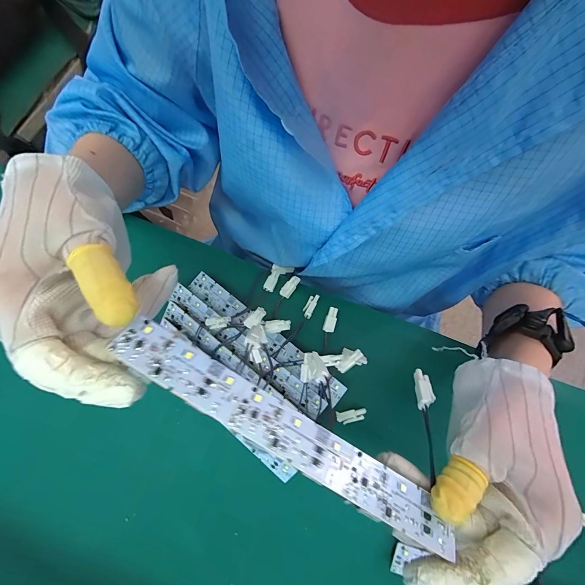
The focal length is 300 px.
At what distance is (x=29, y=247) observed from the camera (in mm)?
142

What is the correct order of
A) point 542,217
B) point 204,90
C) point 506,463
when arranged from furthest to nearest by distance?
point 204,90 > point 542,217 > point 506,463

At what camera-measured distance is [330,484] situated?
14.2 centimetres

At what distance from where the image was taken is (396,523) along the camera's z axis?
0.477ft

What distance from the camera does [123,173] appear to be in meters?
0.29

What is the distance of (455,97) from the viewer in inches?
6.05

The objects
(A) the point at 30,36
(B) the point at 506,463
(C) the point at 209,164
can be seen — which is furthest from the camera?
(A) the point at 30,36

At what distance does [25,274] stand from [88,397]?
0.07 metres

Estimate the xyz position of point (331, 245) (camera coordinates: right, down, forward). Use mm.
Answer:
(30, -37, 235)

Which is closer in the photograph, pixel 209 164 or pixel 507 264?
pixel 507 264

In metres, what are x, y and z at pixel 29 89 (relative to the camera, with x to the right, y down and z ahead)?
(-0.358, -0.276, 0.411)

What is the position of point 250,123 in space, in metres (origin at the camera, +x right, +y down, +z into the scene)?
(-0.026, -0.106, 0.190)

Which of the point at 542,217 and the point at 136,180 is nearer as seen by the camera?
the point at 542,217

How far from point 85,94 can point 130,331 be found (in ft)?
0.85

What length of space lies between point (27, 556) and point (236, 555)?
0.26m

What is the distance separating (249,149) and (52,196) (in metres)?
0.12

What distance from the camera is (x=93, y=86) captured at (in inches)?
10.75

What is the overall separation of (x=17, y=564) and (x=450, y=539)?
0.52 metres

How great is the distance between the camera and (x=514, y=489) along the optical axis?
6.45 inches

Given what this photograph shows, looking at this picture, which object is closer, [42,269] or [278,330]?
[42,269]

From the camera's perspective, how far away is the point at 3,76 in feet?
1.29

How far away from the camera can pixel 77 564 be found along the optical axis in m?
0.40

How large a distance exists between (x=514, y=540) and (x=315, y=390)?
17.3 centimetres
